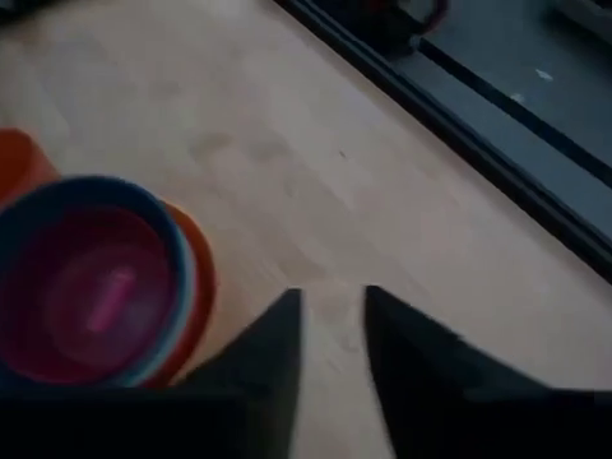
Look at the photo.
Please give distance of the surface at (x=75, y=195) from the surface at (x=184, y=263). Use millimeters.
102 mm.
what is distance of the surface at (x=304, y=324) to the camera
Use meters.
0.343 m.
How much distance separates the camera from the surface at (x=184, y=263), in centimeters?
26.4 cm.
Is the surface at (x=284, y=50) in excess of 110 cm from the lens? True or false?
False.
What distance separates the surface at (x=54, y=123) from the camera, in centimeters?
45.9 cm.
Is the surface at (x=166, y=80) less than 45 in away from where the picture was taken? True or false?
True.
